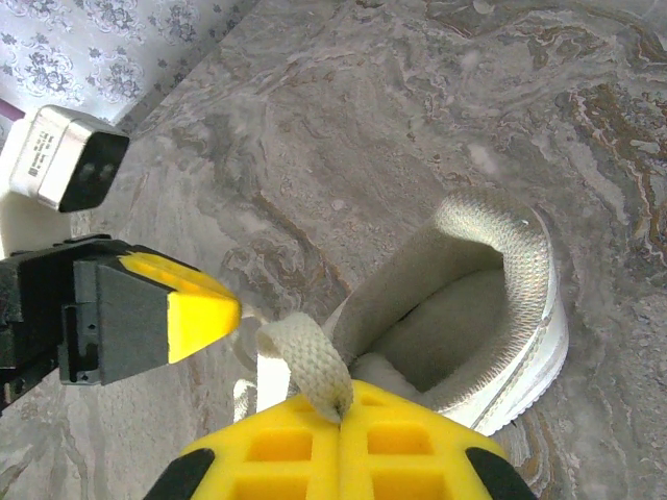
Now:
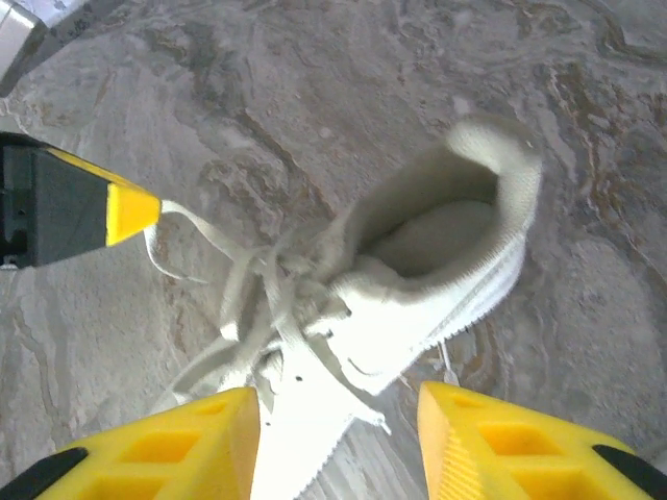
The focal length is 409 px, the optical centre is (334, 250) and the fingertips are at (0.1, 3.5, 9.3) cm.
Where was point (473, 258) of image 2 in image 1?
[483, 367]
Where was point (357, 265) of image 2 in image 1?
[357, 372]
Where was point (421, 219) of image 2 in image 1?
[436, 298]
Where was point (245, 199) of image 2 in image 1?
[263, 286]
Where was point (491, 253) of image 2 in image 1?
[504, 358]
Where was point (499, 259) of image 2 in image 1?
[519, 359]
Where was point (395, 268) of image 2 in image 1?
[405, 370]
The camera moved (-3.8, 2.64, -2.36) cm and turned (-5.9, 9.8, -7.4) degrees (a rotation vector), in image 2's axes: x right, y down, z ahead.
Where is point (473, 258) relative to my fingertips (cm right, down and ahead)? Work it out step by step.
In image 1: (483, 367)
Lens distortion: small
With the camera's turn undone = (483, 367) rotated by (5.9, -9.8, 7.4) degrees = (393, 331)
Shift in x = 393 − 473 = -80 px
Pixels from centre = 393 − 334 = 59 px
Depth = (focal length × move right − pixels from centre × move ahead) ÷ shift = (409 × (-3.8) − 59 × (-2.36)) ÷ (-80) = (-1554.2 − (-139.24)) ÷ (-80) = -1414.96 ÷ (-80) = 17.7 cm
Right of the camera = (x − centre x) × depth ÷ focal length = (473 − 334) × 17.7 ÷ 409 = 6.0 cm
Down from the camera = (y − centre y) × depth ÷ focal length = (258 − 250) × 17.7 ÷ 409 = 0.3 cm
From the fingertips = (right, down, depth) − fingertips = (6.0, 0.3, 17.7) − (0.1, 3.5, 9.3) = (5.9, -3.2, 8.4) cm
Between the fingers? no
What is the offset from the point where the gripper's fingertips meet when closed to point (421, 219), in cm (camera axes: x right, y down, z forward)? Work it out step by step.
In image 1: (436, 298)
Lens distortion: small
With the camera's turn undone = (436, 298) rotated by (5.9, -9.8, 7.4) degrees = (360, 263)
Shift in x = 360 − 421 = -61 px
Pixels from centre = 360 − 334 = 26 px
Depth = (focal length × move right − pixels from centre × move ahead) ÷ shift = (409 × (-3.8) − 26 × (-2.36)) ÷ (-61) = (-1554.2 − (-61.36)) ÷ (-61) = -1492.84 ÷ (-61) = 24.5 cm
Right of the camera = (x − centre x) × depth ÷ focal length = (421 − 334) × 24.5 ÷ 409 = 5.2 cm
Down from the camera = (y − centre y) × depth ÷ focal length = (219 − 250) × 24.5 ÷ 409 = -1.9 cm
From the fingertips = (right, down, depth) − fingertips = (5.2, -1.9, 24.5) − (0.1, 3.5, 9.3) = (5.1, -5.4, 15.2) cm
Between the fingers? no
